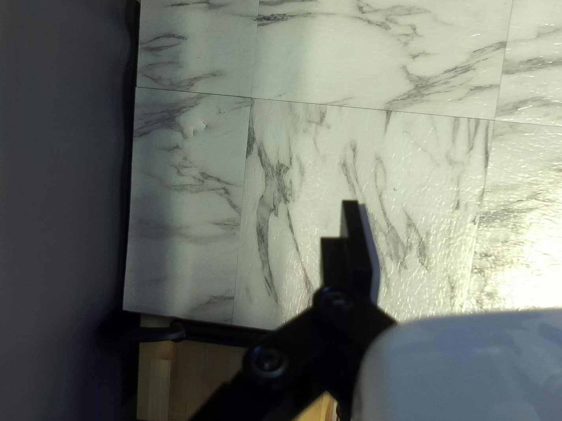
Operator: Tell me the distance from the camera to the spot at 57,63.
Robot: 46.6 cm
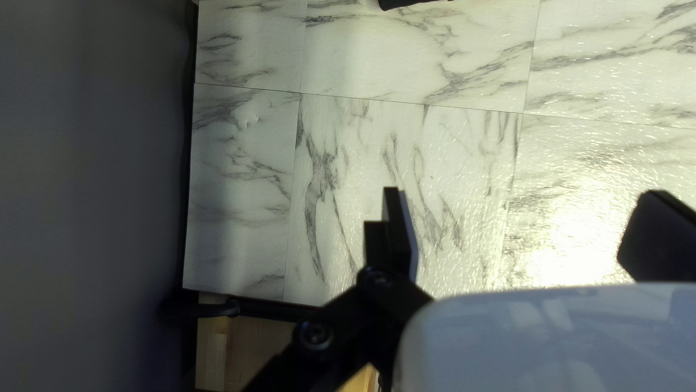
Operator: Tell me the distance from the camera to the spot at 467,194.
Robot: 55.0 cm
